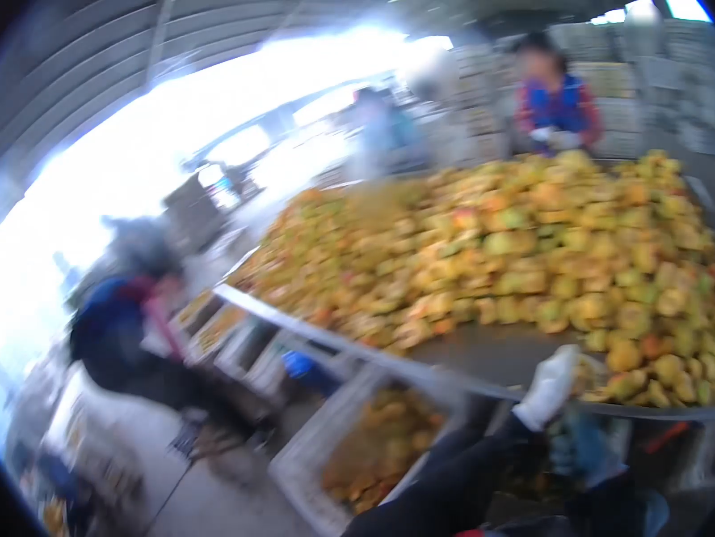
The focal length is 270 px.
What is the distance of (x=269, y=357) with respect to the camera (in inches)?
43.91

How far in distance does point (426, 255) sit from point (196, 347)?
1.458 metres

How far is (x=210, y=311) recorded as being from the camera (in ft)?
5.771

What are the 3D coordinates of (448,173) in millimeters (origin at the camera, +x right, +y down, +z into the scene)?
(445, -464, 1234)

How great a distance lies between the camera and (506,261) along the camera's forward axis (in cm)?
57.3

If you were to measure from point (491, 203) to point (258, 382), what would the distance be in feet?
3.859

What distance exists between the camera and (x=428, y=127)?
2007 millimetres

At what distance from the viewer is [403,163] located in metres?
1.783

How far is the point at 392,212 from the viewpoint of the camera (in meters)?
1.030

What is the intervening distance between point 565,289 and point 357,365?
68.6cm

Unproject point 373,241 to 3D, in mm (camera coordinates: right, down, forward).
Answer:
(58, -96, 974)

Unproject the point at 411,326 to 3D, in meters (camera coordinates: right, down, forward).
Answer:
(0.131, 0.142, 0.651)

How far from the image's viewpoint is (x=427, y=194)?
1104 mm

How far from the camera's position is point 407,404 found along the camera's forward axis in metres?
0.789

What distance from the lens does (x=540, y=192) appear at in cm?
51.9
